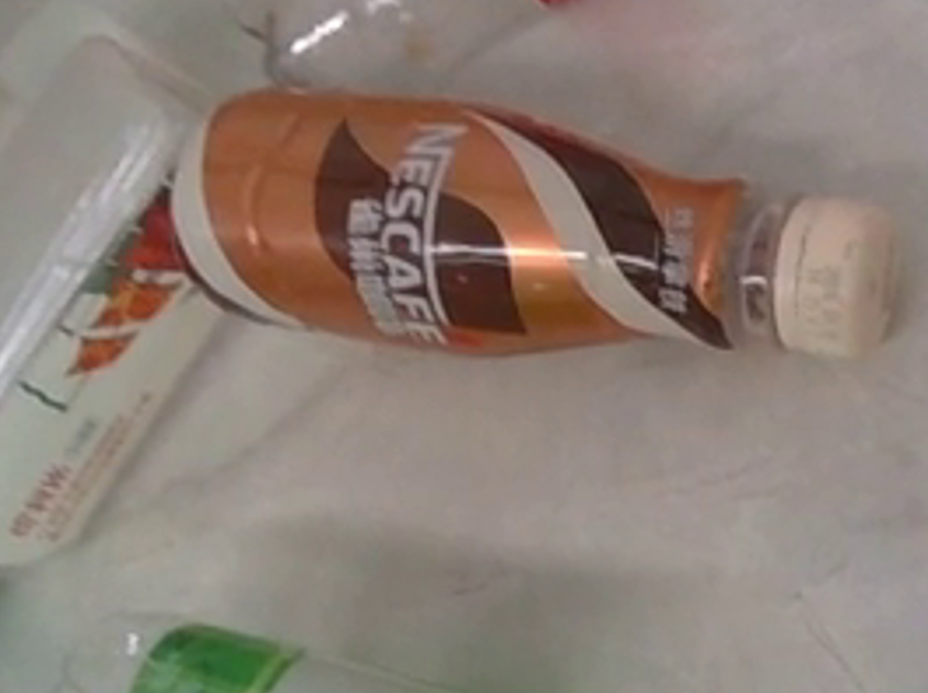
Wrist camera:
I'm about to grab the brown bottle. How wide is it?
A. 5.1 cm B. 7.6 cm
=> A.
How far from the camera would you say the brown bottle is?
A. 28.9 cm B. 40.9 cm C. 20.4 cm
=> A.
